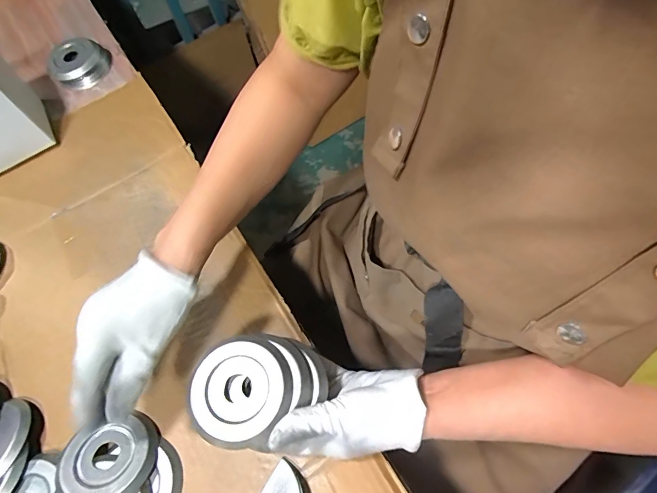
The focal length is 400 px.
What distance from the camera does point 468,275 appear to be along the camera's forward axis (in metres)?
0.255

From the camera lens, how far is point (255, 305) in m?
0.422

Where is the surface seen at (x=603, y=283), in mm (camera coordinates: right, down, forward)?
(140, 19, 207)

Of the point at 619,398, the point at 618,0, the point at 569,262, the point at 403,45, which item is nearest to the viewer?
the point at 618,0

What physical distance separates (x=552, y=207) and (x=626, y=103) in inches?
2.21

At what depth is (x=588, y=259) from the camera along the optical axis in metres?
0.205

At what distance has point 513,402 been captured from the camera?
288 mm

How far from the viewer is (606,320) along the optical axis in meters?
0.219

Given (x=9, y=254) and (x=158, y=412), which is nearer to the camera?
(x=158, y=412)

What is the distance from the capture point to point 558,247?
0.694 ft

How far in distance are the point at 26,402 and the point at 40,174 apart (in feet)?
1.055

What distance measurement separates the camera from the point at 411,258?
1.279 ft

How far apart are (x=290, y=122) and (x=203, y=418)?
0.269 m

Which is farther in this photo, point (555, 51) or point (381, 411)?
point (381, 411)

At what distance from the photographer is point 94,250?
47.3cm

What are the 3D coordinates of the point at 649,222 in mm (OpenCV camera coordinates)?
(141, -10, 179)

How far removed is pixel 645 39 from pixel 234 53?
4.615ft

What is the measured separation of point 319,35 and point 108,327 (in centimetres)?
27.0

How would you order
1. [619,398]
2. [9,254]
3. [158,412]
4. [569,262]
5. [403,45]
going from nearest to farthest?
[569,262]
[403,45]
[619,398]
[158,412]
[9,254]

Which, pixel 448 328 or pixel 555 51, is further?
pixel 448 328

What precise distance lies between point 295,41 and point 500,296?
0.249m

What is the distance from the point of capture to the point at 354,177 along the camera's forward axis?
52.8 cm

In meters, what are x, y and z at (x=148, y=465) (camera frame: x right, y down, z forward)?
(-0.161, 0.196, 0.349)
